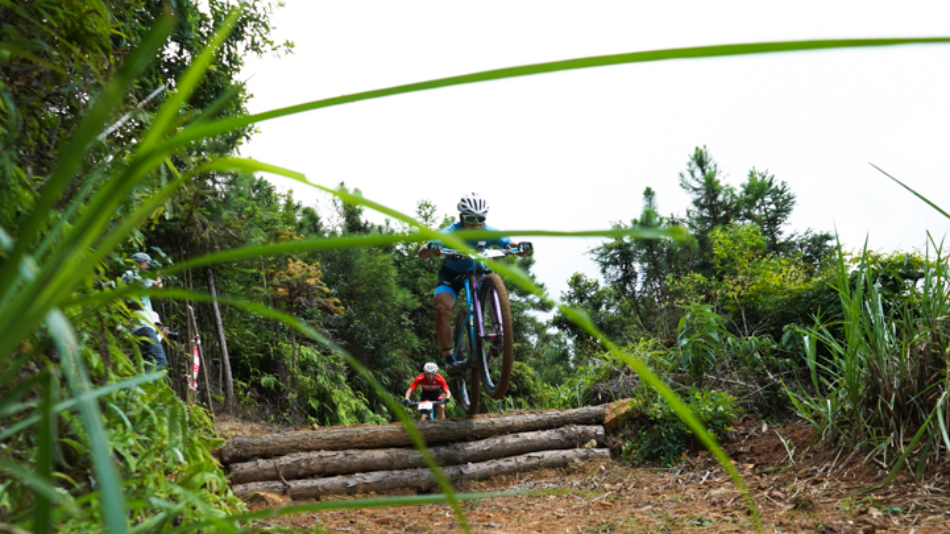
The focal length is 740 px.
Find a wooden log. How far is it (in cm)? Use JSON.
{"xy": [401, 435], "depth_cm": 408.7}
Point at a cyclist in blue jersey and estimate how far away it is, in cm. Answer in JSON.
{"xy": [457, 270], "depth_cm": 458.6}
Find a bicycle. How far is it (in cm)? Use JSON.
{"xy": [484, 330], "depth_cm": 448.2}
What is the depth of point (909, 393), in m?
2.493
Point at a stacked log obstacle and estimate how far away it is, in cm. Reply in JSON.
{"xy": [403, 462], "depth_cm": 406.9}
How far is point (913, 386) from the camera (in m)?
2.472
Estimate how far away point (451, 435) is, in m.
4.295
